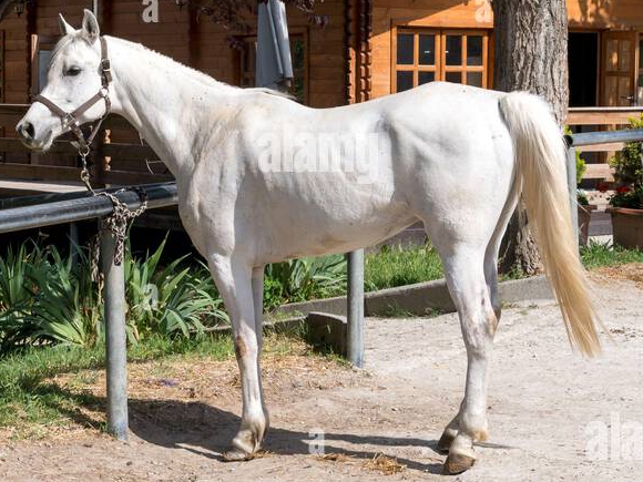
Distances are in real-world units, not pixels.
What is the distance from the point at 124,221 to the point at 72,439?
1042 millimetres

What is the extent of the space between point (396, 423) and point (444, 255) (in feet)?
4.05

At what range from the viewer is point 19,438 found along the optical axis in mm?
6361

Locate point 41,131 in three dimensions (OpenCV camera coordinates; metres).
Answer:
(-1.26, -0.49, 6.31)

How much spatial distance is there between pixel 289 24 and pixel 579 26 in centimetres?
415

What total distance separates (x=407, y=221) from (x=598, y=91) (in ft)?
48.8

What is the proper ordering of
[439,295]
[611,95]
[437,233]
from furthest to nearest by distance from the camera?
[611,95] > [439,295] > [437,233]

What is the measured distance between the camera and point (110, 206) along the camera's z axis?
661 cm

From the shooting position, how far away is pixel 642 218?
1347cm

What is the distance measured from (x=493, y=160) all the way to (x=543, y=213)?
32 centimetres

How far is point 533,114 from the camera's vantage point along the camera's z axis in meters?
6.16

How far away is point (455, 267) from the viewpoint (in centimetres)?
617

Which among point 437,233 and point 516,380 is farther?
point 516,380

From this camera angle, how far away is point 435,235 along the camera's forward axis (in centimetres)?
622

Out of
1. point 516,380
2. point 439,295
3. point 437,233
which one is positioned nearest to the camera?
point 437,233

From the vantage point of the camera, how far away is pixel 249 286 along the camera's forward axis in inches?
255

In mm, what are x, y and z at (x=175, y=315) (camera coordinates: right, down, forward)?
(-965, 491, 9318)

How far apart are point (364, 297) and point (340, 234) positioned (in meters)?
3.17

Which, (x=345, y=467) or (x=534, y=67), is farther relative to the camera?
(x=534, y=67)

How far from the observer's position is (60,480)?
591cm

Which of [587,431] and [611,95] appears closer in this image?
[587,431]

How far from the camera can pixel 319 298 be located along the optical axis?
1096 centimetres

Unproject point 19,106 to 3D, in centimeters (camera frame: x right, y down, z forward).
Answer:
(-385, -171, 1788)
